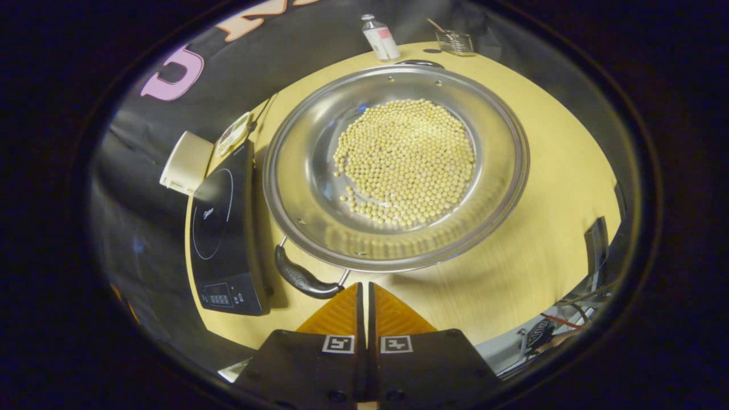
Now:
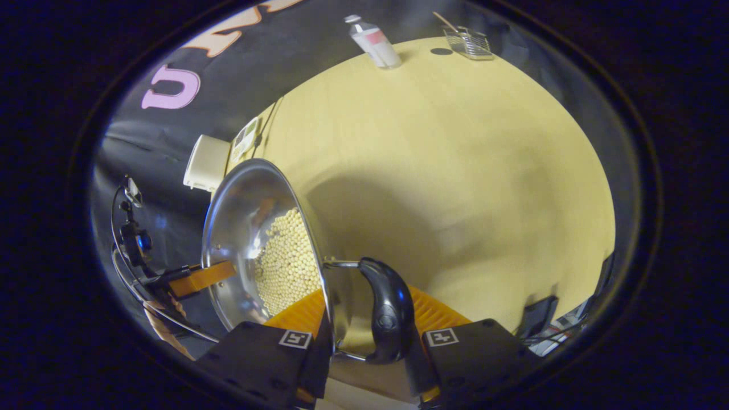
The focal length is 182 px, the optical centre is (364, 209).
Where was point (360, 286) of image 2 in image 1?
hidden
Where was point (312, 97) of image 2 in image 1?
[313, 87]
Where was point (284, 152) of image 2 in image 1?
hidden
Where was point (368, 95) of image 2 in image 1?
hidden
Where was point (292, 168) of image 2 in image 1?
hidden
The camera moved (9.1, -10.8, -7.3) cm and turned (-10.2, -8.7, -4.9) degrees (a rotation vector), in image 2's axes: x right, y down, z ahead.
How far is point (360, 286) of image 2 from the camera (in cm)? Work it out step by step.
Match in image 1: hidden, so can't triangulate
Depth by eye ≈ 24.6 cm
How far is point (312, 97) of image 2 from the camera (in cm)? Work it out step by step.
Match in image 1: (313, 87)
Lens distortion: too large to triangulate
Depth by eye ≈ 39.6 cm
